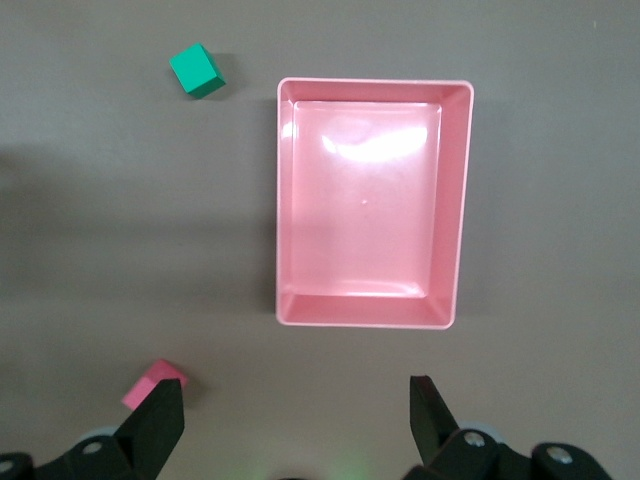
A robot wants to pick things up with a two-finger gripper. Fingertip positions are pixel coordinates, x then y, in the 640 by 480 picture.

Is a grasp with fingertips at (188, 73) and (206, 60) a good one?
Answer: No

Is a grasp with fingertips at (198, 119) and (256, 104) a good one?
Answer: No

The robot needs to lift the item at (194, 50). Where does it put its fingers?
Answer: [[175, 86], [226, 60]]

